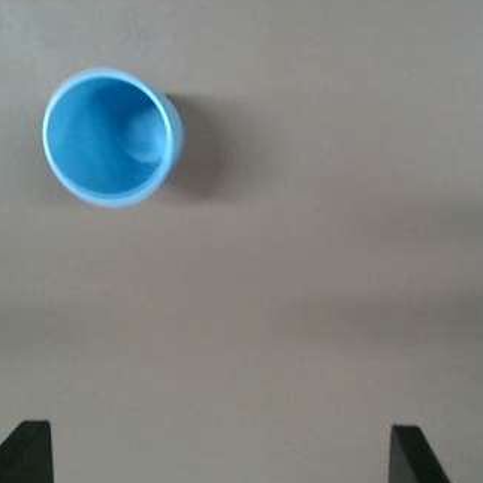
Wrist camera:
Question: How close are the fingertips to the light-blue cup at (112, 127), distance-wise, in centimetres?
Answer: Looks like 32.0 cm.

